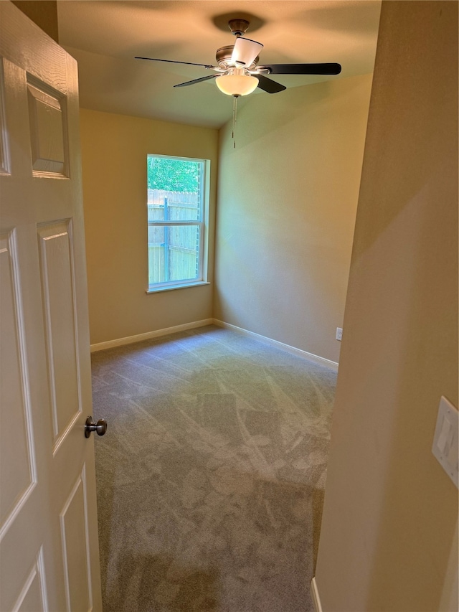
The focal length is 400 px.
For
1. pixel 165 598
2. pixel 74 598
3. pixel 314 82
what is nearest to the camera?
pixel 74 598

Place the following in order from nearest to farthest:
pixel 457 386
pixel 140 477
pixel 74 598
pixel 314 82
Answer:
pixel 457 386
pixel 74 598
pixel 140 477
pixel 314 82

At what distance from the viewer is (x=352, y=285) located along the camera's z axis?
1.33 m

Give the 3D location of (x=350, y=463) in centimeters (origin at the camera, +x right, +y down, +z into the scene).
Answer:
(40, 52, 132)

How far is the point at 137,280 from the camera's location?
456 centimetres

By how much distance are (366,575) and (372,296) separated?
2.67 feet

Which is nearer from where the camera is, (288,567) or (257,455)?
(288,567)

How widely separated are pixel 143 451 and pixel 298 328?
2318 mm

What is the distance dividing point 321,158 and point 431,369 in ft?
11.4

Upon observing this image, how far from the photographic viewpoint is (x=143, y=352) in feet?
14.3

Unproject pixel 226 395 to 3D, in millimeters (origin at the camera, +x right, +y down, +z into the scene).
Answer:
(-28, 786, 3518)

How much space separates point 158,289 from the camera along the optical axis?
4.80m

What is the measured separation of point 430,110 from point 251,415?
2.69m

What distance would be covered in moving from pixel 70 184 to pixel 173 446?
83.1 inches

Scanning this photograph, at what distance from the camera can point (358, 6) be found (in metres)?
2.19

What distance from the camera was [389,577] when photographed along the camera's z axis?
3.34 feet

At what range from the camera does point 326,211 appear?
396cm

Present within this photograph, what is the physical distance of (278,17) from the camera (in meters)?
2.39

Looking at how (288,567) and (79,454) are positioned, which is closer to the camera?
(79,454)

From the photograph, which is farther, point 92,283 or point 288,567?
point 92,283

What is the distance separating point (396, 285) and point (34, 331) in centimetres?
87

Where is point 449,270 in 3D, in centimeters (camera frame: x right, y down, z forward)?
(42, -7, 76)

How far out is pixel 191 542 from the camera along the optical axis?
1.99 meters
